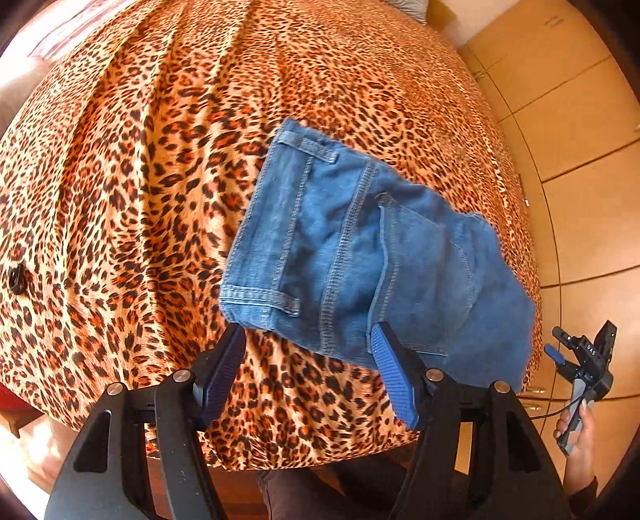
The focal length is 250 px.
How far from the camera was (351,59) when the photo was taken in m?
0.29

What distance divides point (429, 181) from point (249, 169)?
0.722 feet

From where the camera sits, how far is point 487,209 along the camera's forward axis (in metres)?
0.32

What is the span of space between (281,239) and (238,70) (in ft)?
0.73

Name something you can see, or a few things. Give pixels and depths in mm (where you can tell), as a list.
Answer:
- pants (360, 260)
- bed (140, 168): 159 mm

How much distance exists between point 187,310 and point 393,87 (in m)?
0.42

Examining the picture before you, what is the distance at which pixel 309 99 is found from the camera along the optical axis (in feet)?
0.78

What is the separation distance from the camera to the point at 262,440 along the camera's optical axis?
15.3 centimetres

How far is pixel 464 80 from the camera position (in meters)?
0.51

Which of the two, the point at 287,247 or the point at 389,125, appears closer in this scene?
the point at 287,247

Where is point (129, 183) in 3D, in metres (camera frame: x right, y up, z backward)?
(-0.150, 0.066, -0.155)

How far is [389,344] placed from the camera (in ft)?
0.32

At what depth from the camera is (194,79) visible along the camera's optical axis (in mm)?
192

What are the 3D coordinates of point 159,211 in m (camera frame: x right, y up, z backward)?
(-0.119, 0.041, -0.164)

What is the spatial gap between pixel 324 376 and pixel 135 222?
0.631 feet

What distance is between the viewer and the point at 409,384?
0.235 feet

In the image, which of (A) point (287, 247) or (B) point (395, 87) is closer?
(A) point (287, 247)

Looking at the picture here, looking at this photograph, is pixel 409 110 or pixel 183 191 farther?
pixel 409 110
